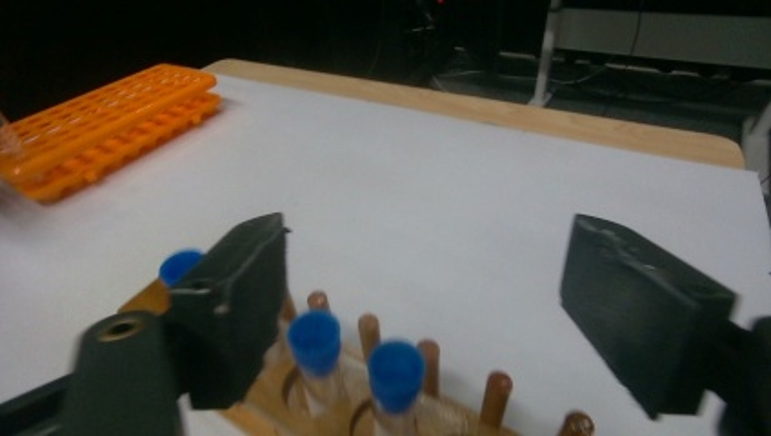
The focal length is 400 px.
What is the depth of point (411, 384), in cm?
10.9
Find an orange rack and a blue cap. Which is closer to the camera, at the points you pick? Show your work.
Orange rack: pixel (95, 131), depth: about 41.1 cm
Blue cap: pixel (397, 366), depth: about 11.3 cm
Comparison: 11.3 < 41.1
Closer: blue cap
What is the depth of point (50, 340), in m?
0.28
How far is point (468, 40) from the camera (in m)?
1.96
